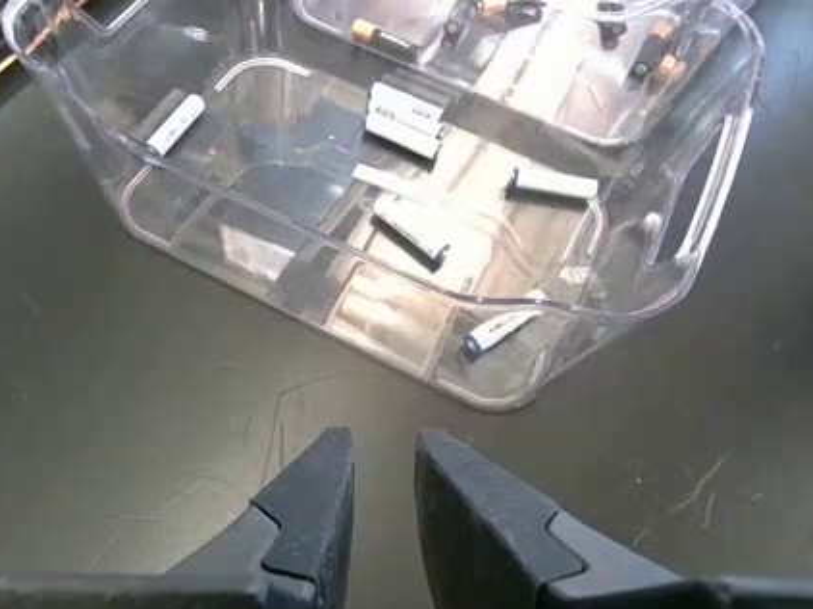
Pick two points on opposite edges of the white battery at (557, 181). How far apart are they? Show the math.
Actual size ≈ 4.5 cm
Edge pixels: (511, 176), (597, 187)
Size in pixels = √((597 − 511)² + (187 − 176)²) = 87 px
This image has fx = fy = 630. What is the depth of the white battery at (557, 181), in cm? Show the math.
Depth = focal length × actual size ÷ size in pixels = 630 × 4.5 ÷ 87 = 32.6 cm
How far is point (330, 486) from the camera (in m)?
0.080
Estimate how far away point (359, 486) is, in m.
0.256
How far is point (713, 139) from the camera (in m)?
0.229
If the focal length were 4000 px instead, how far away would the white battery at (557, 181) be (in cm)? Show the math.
Depth = focal length × actual size ÷ size in pixels = 4000 × 4.5 ÷ 87 = 206.9 cm
